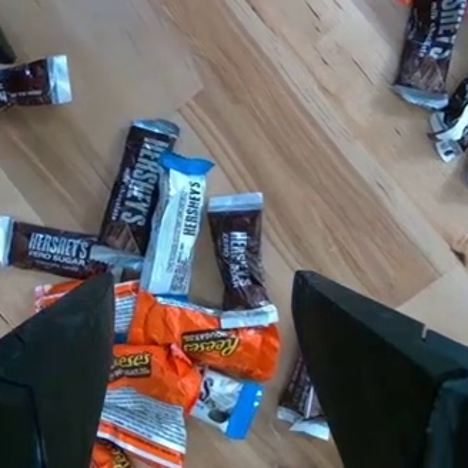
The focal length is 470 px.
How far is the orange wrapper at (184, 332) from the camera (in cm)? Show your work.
Real size ≈ 8.4 cm
Opposite edges: (132, 322), (277, 351)
Size in the image = √((277 - 132)² + (351 - 322)²) = 148 px
Depth = focal length × real size / size in the image = 470 × 8.4 / 148 = 26.7 cm
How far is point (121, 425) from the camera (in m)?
0.255
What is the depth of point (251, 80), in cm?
27.2
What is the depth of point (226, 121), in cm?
27.3
